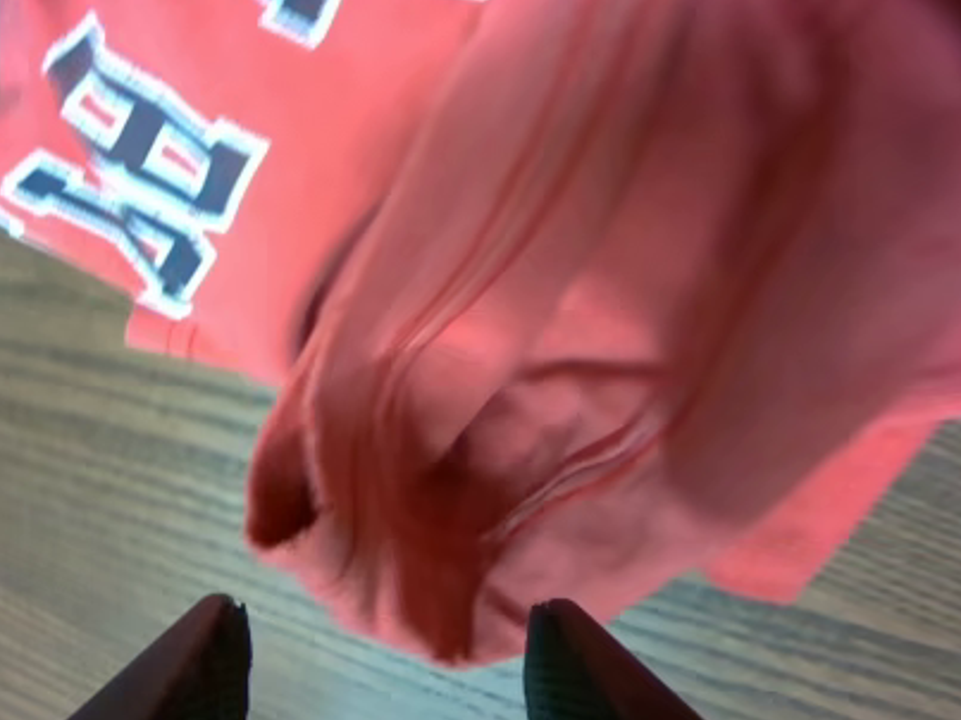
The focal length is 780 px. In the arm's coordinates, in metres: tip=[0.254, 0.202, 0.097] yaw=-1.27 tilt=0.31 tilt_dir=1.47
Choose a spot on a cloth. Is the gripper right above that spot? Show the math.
Cloth: at (568, 404)
Going straight down, the gripper lands at: (479, 430)
Error right in the image ~ 0.017 m
Error up in the image ~ 0.006 m
Image right, in the arm's axes = (cos(yaw), sin(yaw)) = (cos(-1.27), sin(-1.27)) = (0.296, -0.955)
Image up, in the arm's axes = (-sin(yaw), cos(yaw)) = (0.955, 0.296)
Move = error right * image right + error up * image up = 0.017 * (0.296, -0.955) + 0.006 * (0.955, 0.296) = (0.011, -0.014) m
New position = tip + move = (0.254, 0.202) + (0.011, -0.014) = (0.265, 0.188) m
Distance to move = sqrt(0.011**2 + (-0.014)**2) = 0.018 m
Lined up (within 0.02 m)? 0.018 < 0.02, so yes
